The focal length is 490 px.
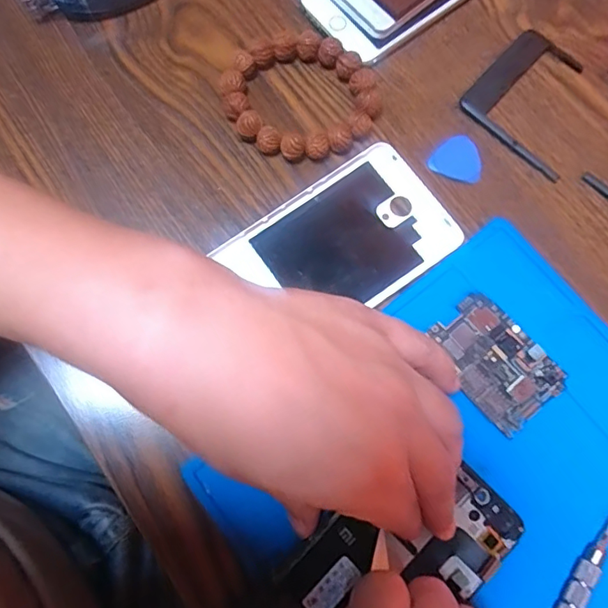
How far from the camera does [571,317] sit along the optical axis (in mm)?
291

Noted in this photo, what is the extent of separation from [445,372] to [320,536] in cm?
10.1

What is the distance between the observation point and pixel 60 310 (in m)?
0.165

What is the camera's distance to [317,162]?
0.296 m

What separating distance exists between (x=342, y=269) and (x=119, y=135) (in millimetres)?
157

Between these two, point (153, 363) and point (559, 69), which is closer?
point (153, 363)

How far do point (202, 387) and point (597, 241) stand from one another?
25.0cm

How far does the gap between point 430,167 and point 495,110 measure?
5.7 cm

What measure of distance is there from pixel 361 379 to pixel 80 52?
26.9 centimetres

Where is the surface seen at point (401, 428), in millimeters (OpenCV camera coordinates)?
(35, 47, 192)

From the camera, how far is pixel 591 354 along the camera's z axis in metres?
0.286

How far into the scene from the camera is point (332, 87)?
12.03 inches

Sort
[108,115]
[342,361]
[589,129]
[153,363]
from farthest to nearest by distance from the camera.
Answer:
[589,129] → [108,115] → [342,361] → [153,363]

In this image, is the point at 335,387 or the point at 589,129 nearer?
the point at 335,387

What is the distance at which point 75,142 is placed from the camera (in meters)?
0.281

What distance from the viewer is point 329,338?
0.192m

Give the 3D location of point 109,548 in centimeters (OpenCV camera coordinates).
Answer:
(-17.9, 22.3, 43.2)

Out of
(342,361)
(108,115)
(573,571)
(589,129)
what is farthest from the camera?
(589,129)

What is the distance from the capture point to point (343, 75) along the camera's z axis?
0.298m

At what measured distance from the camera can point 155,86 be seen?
11.49 inches

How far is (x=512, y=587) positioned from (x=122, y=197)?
0.289 metres

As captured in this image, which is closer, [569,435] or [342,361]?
[342,361]

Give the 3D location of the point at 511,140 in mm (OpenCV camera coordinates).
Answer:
(121, -98, 310)
